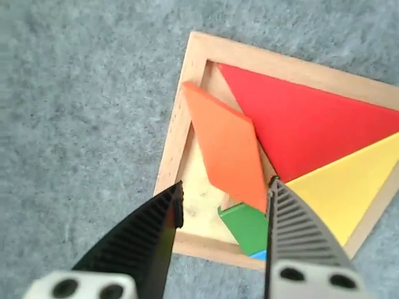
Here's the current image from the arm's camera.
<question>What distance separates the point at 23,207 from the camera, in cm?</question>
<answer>16.6 centimeters</answer>
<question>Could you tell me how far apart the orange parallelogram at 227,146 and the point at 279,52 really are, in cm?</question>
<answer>4.7 centimeters</answer>
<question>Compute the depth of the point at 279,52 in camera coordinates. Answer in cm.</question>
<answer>12.4 centimeters</answer>
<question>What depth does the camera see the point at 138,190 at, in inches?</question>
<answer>6.2 inches</answer>
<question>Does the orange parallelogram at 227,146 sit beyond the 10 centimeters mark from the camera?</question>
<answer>yes</answer>
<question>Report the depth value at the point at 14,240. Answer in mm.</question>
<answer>178 millimeters</answer>
